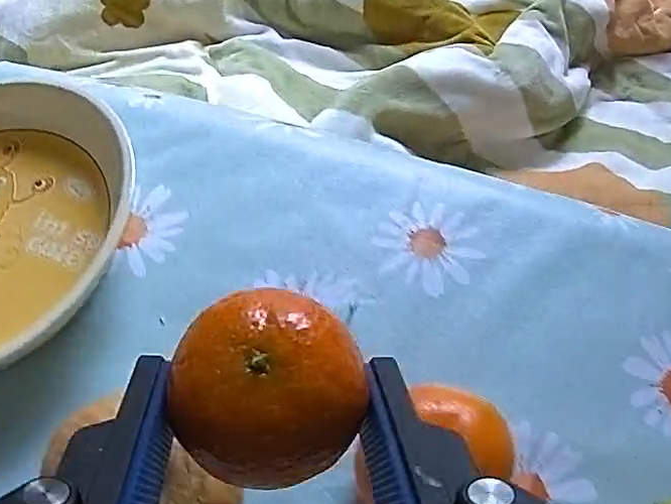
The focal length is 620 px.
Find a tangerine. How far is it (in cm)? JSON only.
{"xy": [269, 388], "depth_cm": 9.8}
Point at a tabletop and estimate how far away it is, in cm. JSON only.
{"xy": [512, 258], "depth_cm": 28.9}
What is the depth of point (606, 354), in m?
0.251
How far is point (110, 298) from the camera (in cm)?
29.3
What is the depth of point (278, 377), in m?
0.099
